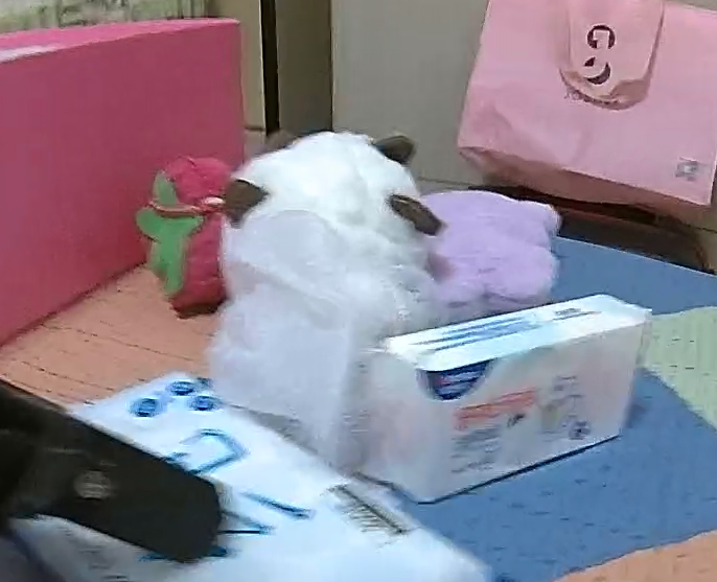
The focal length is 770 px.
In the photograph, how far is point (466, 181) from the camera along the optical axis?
1139 millimetres

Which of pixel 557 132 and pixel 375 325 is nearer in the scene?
pixel 375 325

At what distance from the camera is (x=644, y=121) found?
2.886ft

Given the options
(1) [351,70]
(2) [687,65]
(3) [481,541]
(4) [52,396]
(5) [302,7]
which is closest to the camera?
(3) [481,541]

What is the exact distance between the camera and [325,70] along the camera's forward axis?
4.289ft

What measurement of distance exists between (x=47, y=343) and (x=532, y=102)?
0.77 m

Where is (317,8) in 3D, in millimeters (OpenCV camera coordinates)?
(-63, -503, 1313)

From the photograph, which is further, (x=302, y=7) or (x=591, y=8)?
(x=302, y=7)

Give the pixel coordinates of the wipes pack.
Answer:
(290, 579)

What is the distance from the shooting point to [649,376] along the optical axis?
0.909 feet

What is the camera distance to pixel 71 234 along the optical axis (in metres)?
0.32

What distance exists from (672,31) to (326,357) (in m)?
0.86

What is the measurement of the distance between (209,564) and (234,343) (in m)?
0.07

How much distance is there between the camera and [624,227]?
0.91 meters

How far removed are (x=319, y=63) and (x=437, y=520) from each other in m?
1.21

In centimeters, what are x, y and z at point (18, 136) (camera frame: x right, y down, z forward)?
(-12.8, -6.5, 27.8)

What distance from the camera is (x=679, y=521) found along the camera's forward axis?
0.20 m

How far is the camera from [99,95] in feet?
1.04
